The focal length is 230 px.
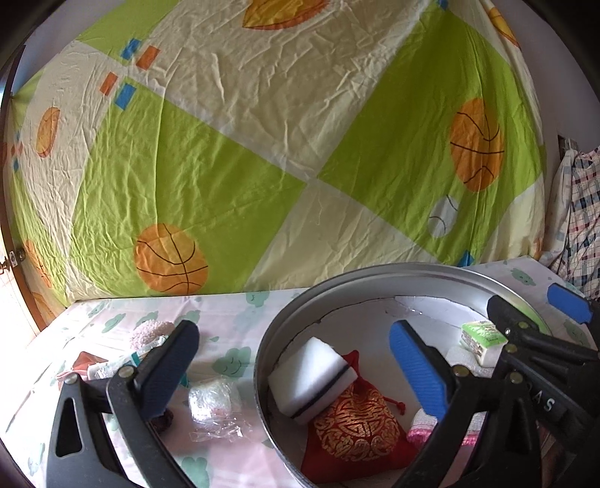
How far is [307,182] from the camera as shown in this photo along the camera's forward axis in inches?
11.60

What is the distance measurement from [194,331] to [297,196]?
9.50 inches

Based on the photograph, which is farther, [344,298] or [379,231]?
[379,231]

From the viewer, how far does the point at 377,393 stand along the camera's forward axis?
5.81 inches

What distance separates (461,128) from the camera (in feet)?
0.809

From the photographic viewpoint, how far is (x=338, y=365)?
5.78 inches

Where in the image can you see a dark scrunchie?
(165, 417)

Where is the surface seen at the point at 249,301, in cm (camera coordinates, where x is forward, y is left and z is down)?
(35.9, 6.9, 7.1)

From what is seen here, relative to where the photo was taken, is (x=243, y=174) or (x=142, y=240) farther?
(x=142, y=240)

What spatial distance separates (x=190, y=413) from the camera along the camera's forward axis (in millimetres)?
175

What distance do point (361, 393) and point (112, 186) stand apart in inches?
17.17

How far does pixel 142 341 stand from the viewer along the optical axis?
0.233 m

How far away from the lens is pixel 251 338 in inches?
11.06

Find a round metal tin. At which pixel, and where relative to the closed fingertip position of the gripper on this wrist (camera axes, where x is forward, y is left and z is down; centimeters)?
(375,274), offset (14.2, -10.3, -1.3)

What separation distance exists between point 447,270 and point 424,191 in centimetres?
13.6

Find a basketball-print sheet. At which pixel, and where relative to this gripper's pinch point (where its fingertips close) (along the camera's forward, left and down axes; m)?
[263,150], offset (0.140, 0.038, -0.170)

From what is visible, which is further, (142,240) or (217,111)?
(142,240)

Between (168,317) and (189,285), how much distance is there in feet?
0.232

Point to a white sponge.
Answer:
(311,375)

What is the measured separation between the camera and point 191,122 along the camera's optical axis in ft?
0.816

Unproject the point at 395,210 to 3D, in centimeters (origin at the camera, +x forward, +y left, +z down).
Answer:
(32.2, -15.7, -7.0)
